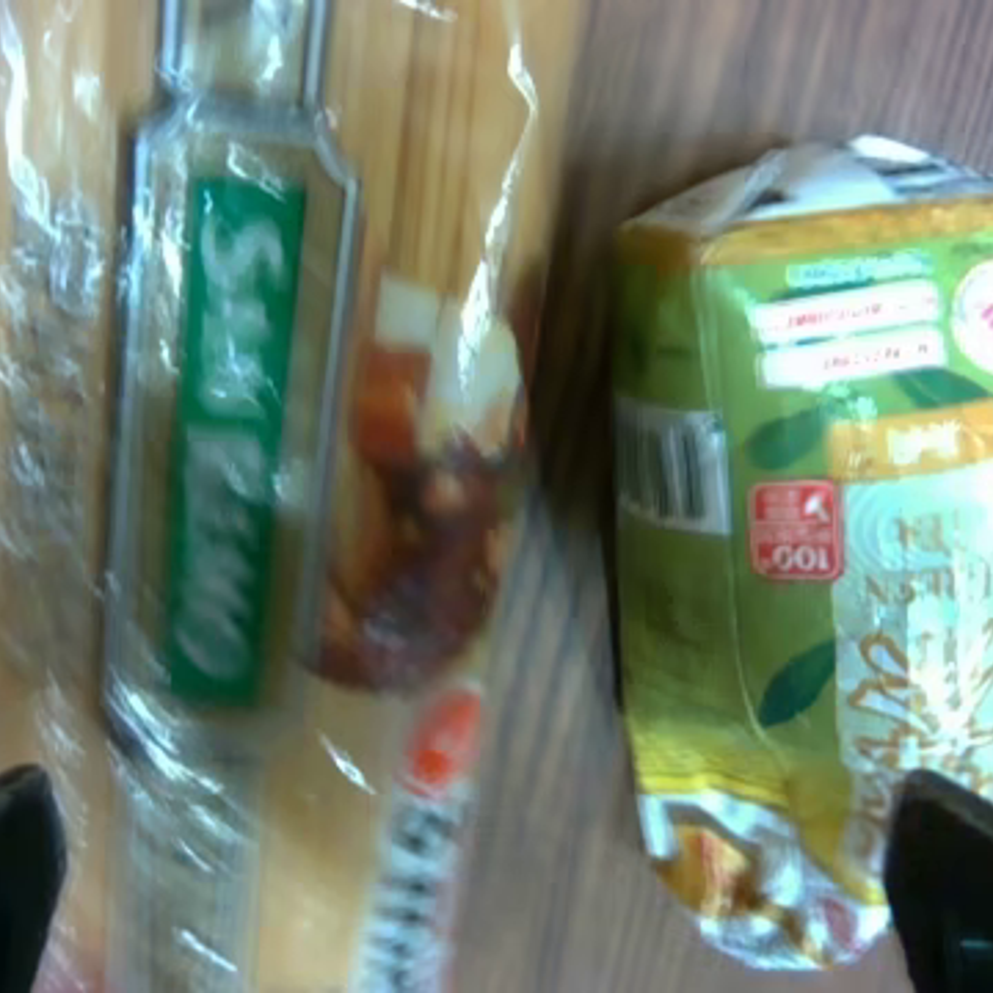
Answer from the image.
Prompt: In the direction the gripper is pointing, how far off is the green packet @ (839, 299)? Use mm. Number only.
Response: 47

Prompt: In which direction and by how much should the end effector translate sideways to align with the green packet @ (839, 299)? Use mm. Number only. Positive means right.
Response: +49

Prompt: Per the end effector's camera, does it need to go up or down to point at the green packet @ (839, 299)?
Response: up

